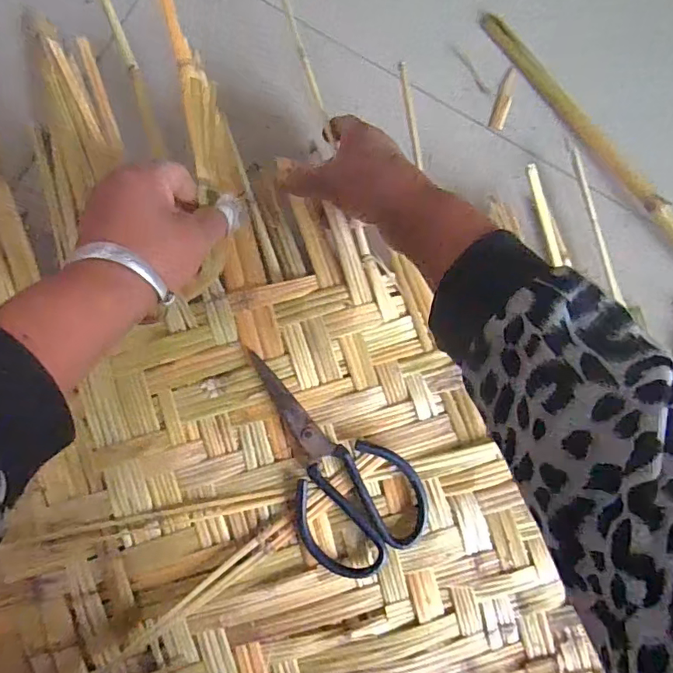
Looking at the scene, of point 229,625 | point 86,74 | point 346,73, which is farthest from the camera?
point 346,73

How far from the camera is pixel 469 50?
47.7cm

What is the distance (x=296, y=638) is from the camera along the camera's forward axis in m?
0.40

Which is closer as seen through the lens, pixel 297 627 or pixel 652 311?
pixel 297 627

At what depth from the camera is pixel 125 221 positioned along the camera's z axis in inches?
10.97

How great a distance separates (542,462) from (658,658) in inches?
3.24

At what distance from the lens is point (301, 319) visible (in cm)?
39.9

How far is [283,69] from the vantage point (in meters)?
0.46

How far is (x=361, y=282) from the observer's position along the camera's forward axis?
16.13 inches

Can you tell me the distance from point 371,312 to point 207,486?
0.617 ft

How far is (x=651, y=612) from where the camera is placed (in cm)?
18.8

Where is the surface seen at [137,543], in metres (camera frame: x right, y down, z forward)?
(-0.151, 0.157, 0.383)

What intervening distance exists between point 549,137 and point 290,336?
311 millimetres

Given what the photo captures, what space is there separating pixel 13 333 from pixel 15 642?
296mm

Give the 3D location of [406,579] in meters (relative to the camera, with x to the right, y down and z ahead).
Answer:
(0.055, 0.193, 0.400)

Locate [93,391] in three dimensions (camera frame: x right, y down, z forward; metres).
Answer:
(-0.182, 0.041, 0.378)

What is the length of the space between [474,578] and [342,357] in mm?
210

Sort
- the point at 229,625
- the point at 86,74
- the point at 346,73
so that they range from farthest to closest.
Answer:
the point at 346,73 > the point at 229,625 > the point at 86,74

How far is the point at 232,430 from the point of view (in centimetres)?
39.2

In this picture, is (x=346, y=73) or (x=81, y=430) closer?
(x=81, y=430)

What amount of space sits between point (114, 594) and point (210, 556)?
7.5cm

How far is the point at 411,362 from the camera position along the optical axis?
41.3 cm

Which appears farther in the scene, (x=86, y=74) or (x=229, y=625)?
(x=229, y=625)
